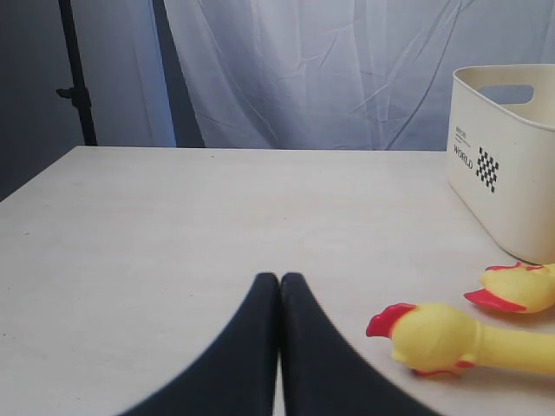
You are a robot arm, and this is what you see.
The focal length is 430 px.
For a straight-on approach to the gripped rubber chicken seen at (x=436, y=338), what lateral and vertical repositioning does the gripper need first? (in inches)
right by 4.2 / down by 5.0

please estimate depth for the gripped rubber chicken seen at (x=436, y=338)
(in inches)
11.6

